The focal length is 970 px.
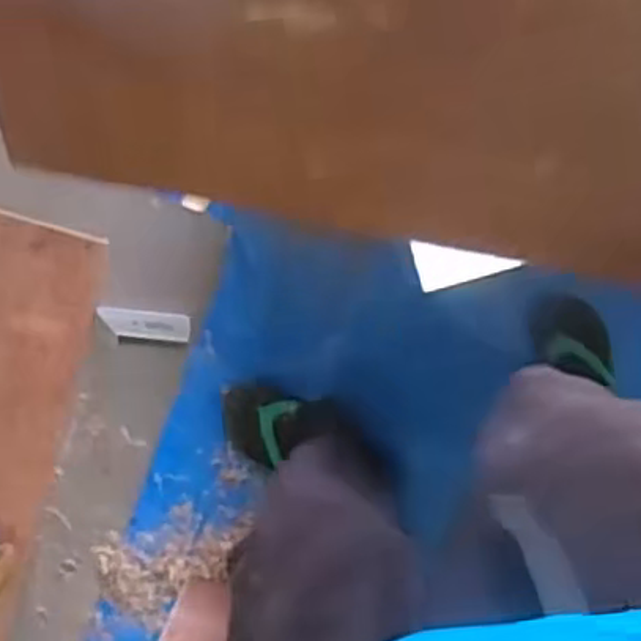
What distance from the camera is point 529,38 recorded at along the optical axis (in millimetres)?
578

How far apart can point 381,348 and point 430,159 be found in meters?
0.64

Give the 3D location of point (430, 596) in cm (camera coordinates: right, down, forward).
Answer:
(6.9, 17.1, 59.0)

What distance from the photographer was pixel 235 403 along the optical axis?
4.595ft

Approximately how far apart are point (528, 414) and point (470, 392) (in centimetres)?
48.3

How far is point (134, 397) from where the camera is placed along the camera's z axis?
4.599 feet

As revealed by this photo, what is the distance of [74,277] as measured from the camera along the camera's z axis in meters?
1.36

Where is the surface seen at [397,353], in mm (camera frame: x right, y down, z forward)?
(104, 45, 1288)

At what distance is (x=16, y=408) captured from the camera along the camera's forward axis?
137.8 centimetres

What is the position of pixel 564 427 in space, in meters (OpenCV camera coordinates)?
(0.186, 0.082, 0.729)

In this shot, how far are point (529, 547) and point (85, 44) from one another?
52.2 cm

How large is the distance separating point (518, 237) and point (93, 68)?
1.238 ft

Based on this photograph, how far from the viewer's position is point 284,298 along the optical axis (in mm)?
1343

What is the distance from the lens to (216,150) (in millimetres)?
763

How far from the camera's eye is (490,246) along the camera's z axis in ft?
2.21

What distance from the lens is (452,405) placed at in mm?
1287

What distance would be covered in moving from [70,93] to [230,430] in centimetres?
68.6

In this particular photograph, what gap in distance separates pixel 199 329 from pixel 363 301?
0.850 feet
